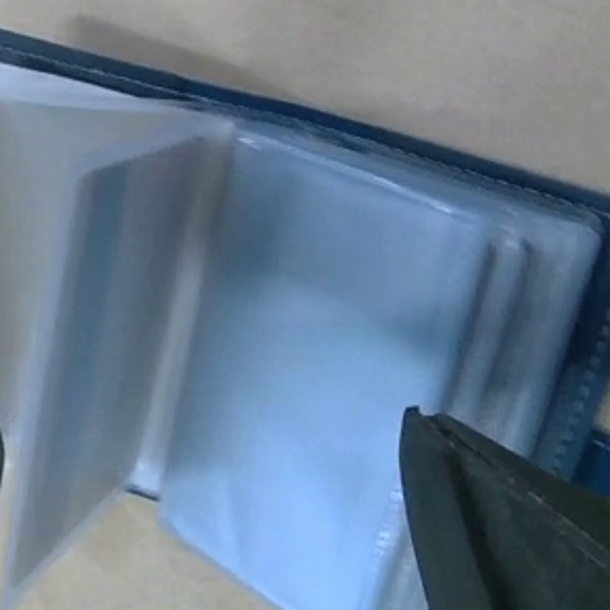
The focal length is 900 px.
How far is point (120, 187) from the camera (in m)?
0.165
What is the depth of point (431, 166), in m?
0.175
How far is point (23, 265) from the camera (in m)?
0.177
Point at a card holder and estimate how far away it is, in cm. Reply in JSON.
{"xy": [236, 280], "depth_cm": 18.4}
